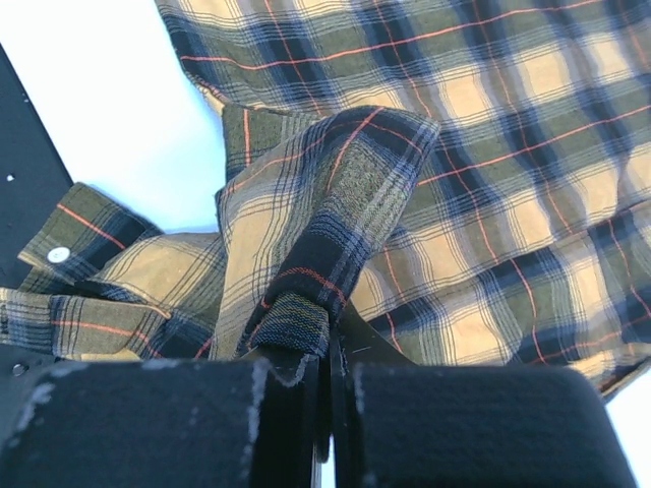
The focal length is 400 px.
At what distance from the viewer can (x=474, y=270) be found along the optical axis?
341mm

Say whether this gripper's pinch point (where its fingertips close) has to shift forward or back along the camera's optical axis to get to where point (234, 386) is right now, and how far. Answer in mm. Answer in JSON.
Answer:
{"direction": "back", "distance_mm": 114}

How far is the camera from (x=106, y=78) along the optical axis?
304mm

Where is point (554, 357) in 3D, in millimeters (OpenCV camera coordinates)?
(202, 104, 352)

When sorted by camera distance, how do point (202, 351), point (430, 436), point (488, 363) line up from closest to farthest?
point (430, 436), point (202, 351), point (488, 363)

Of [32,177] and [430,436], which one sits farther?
[32,177]

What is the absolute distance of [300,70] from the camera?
13.32 inches

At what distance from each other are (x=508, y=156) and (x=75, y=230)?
0.36 m

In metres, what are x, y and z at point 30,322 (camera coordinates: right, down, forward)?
(-0.187, 0.052, 0.251)

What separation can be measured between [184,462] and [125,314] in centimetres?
25.7

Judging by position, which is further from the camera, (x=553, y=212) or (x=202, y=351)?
(x=553, y=212)

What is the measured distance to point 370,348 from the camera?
8.9cm

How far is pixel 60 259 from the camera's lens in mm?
263

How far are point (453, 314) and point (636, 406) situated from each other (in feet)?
0.77

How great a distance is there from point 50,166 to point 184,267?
0.408ft

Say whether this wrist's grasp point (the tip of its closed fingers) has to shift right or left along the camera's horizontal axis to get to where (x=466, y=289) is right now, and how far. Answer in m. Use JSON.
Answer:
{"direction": "right", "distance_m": 0.117}

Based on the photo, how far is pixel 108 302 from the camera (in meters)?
0.26

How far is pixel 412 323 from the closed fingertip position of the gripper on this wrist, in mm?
187

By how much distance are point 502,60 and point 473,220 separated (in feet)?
0.57

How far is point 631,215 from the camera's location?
1.333 ft

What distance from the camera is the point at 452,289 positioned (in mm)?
332

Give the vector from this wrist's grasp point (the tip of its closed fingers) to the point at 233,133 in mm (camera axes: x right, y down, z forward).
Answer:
(-65, -93, 136)

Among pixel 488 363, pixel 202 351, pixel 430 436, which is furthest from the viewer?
pixel 488 363

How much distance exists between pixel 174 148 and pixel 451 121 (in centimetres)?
23.9

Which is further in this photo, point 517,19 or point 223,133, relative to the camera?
point 517,19

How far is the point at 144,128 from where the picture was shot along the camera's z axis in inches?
12.07

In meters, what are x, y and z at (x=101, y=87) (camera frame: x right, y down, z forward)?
(-0.170, -0.115, 0.302)
